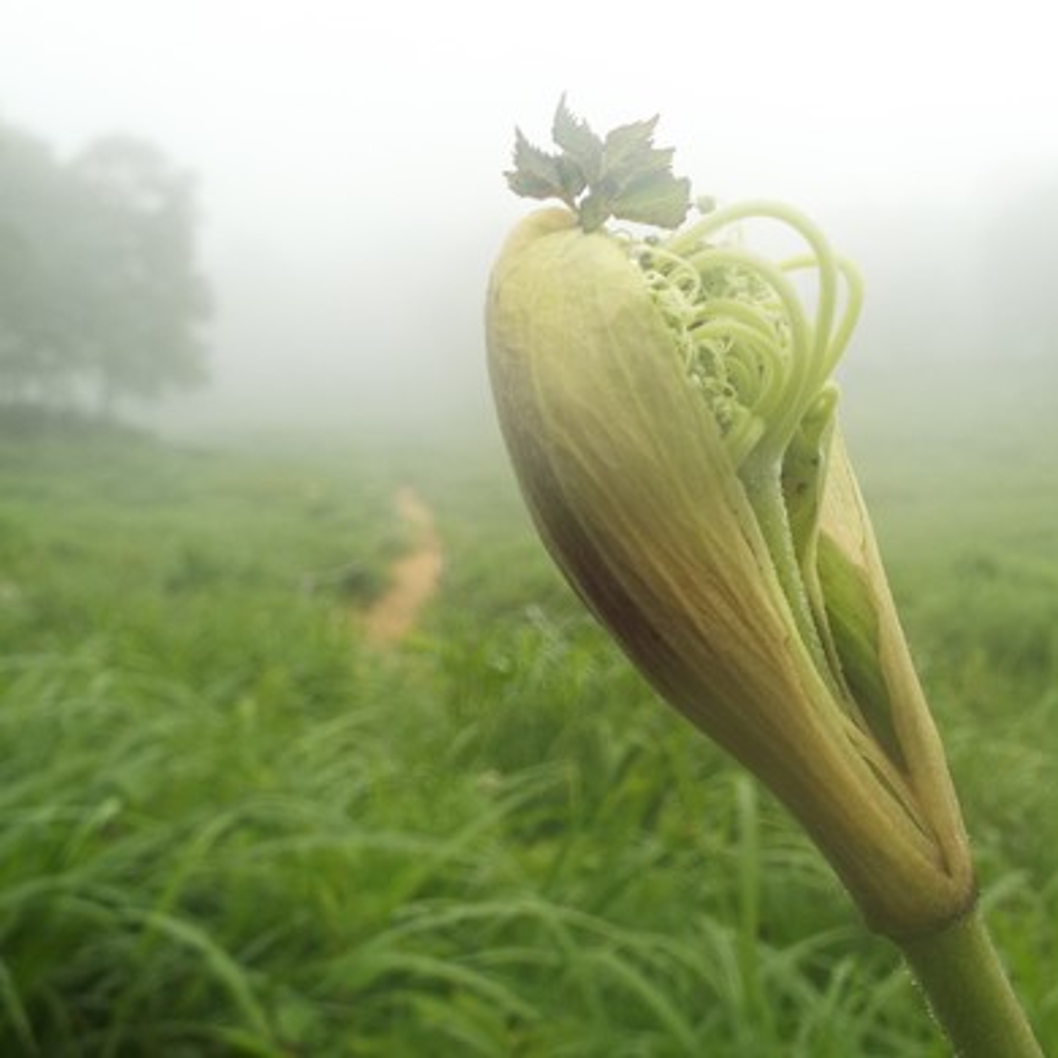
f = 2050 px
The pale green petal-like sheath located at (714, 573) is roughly 4 cm across.
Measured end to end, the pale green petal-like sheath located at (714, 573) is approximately 10 cm.
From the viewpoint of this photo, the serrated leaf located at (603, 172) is 26 cm away.
